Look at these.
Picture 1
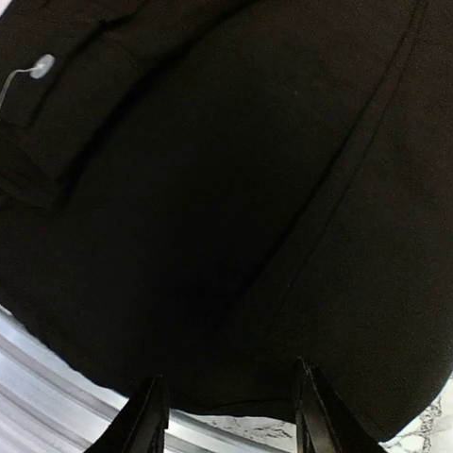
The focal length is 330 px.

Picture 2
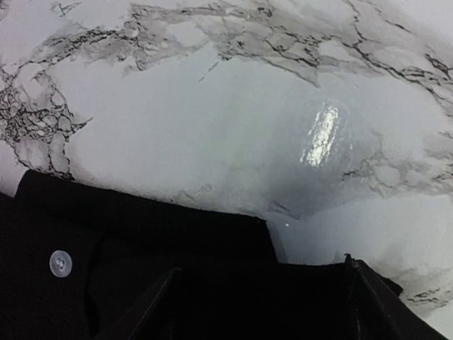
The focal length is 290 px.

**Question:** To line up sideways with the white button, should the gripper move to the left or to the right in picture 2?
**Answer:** left

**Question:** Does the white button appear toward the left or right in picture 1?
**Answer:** left

